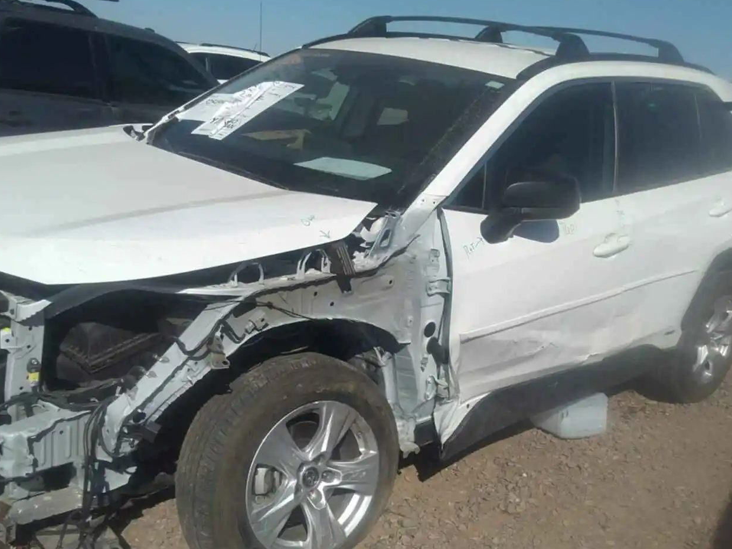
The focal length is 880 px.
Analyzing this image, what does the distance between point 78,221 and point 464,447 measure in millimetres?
1829

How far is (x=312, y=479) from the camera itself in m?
3.22

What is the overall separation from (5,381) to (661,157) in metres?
3.34

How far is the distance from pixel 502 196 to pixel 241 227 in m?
1.13

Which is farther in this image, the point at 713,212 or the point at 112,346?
the point at 713,212

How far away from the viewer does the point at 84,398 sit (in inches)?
109

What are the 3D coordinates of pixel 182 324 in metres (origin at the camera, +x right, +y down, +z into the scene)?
(-0.59, 0.16, 2.80)

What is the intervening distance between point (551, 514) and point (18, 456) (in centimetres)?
243

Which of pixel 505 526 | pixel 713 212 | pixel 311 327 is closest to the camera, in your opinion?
pixel 311 327

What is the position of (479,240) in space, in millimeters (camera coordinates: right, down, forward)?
(439, -131, 3455)

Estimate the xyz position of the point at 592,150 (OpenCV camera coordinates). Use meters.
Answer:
(1.05, -0.57, 4.13)

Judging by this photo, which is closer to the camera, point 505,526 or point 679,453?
point 505,526

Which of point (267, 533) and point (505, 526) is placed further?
point (505, 526)

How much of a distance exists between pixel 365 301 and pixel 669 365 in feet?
8.37

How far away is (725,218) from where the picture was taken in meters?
4.89

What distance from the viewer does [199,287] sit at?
8.97ft

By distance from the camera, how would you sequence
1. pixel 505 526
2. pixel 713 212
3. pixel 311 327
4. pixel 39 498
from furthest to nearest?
1. pixel 713 212
2. pixel 505 526
3. pixel 311 327
4. pixel 39 498

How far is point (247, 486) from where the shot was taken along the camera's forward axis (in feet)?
9.79

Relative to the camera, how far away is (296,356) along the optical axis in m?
3.16

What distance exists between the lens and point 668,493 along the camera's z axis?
4364mm

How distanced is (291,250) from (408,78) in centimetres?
146

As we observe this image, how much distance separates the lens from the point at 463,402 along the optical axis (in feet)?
11.9

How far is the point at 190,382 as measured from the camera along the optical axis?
2800mm
